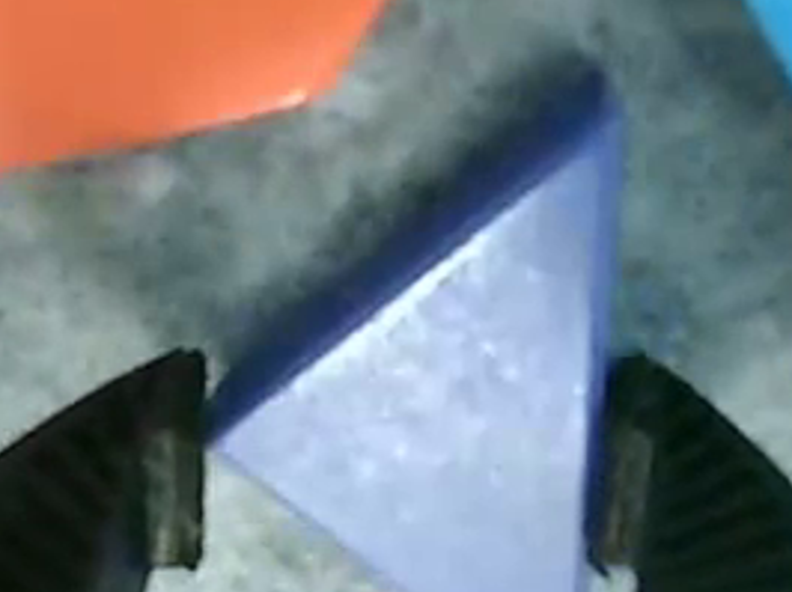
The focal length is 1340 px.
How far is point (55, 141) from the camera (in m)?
0.103
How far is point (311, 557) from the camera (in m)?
0.133
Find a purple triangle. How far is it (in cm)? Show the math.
Pixel: (421, 409)
Endpoints: (233, 369), (601, 397)
Size in pixels = sqrt((601 - 233)^2 + (397 - 369)^2) = 369 px
Real size: about 3.2 cm
Depth = focal length * real size / size in pixels = 1340 * 3.2 / 369 = 11.6 cm
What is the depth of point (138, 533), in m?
0.107
